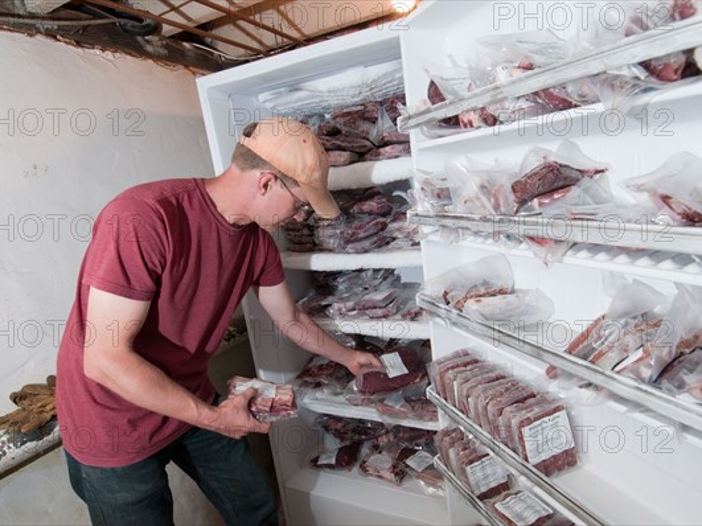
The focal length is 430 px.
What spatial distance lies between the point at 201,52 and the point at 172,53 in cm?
20

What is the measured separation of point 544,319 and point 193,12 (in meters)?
1.87

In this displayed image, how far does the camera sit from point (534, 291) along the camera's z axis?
117 centimetres

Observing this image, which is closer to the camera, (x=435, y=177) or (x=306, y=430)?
(x=435, y=177)

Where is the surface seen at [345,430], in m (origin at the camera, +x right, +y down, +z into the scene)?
(-0.02, 0.77, 2.00)

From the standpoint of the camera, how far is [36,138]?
159 cm

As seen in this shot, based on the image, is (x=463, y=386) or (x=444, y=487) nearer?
(x=463, y=386)

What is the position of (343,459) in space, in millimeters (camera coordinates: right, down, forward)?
(-34, 880, 1946)

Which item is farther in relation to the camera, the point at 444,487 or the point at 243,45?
the point at 243,45

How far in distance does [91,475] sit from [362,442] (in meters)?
1.16

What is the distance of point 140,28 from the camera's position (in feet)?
6.07

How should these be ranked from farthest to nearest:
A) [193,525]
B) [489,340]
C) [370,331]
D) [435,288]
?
[193,525] > [370,331] > [435,288] > [489,340]

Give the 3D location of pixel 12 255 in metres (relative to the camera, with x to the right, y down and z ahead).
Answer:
(-1.17, -0.02, 1.52)

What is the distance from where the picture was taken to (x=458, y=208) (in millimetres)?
1090

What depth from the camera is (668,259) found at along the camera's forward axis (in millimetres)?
742

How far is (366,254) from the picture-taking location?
4.95 ft

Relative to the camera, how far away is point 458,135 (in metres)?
1.04

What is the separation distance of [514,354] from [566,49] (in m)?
0.66

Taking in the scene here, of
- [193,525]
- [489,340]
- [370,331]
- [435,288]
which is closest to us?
[489,340]

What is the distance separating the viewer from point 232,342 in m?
2.20

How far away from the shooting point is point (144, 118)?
6.60 feet

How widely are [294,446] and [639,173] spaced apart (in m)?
1.74

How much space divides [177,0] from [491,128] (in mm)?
1502
